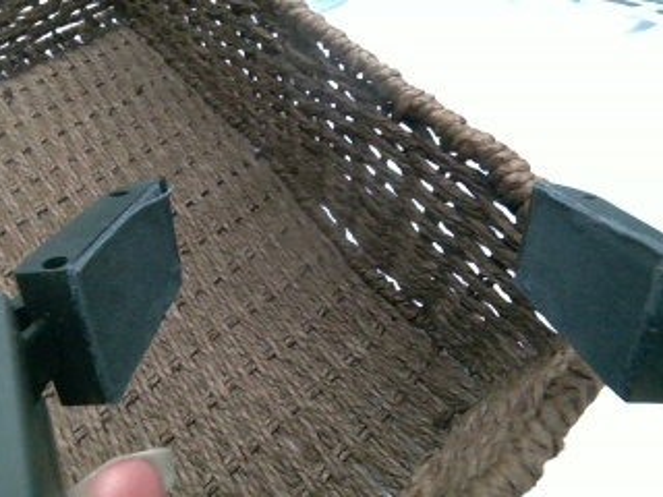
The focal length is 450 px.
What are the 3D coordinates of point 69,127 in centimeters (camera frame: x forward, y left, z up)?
(28.6, 16.9, 7.8)

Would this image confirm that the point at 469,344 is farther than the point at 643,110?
No

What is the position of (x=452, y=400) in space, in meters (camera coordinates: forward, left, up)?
(0.206, -0.055, -0.069)

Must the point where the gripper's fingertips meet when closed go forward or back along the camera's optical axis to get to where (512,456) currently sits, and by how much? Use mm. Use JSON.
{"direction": "back", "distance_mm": 19}

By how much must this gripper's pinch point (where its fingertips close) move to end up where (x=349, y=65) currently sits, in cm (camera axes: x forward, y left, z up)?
(4.7, -0.3, 5.9)

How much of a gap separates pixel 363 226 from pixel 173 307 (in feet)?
0.340

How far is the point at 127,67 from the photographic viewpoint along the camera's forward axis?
0.316m

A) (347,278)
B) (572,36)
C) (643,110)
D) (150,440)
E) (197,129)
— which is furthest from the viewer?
(572,36)

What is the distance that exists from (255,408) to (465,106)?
9.26 inches

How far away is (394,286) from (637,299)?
155 millimetres

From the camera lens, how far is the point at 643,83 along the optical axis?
0.325 metres

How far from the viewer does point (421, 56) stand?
1.092 feet

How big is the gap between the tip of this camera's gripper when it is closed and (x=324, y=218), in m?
0.141

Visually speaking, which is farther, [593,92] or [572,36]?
[572,36]

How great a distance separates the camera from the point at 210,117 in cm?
29.3

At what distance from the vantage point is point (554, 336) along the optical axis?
0.142 m

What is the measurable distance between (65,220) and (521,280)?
0.802ft

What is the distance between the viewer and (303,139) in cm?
21.9

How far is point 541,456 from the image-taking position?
0.088 m

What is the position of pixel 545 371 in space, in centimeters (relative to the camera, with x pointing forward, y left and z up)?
(11.6, -5.5, -3.2)

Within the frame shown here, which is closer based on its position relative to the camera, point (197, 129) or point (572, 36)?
point (197, 129)

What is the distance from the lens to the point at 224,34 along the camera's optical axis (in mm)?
223

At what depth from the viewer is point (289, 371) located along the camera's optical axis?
21.1 centimetres

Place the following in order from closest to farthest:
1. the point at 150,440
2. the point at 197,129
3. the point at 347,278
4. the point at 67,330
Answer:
the point at 67,330 → the point at 150,440 → the point at 347,278 → the point at 197,129

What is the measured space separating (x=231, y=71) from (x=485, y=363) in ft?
0.641

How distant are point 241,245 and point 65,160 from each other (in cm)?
12.9

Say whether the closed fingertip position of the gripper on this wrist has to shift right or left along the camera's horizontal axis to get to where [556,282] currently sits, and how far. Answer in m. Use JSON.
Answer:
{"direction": "right", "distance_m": 0.042}
